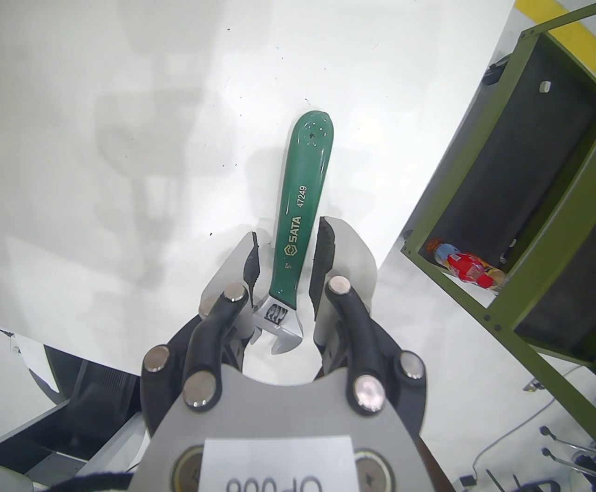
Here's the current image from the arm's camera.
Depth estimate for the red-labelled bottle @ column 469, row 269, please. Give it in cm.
It's roughly 53.5 centimetres from the lens.
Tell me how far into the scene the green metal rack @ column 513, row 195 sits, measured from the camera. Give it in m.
I'd estimate 0.620 metres.
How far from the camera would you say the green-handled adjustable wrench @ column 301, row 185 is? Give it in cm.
11.3 centimetres or so.
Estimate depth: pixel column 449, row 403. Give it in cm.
Estimated at 116.9 centimetres.
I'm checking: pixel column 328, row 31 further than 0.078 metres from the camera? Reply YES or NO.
YES.
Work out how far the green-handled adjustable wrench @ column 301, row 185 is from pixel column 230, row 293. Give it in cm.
Close to 6.3 centimetres.
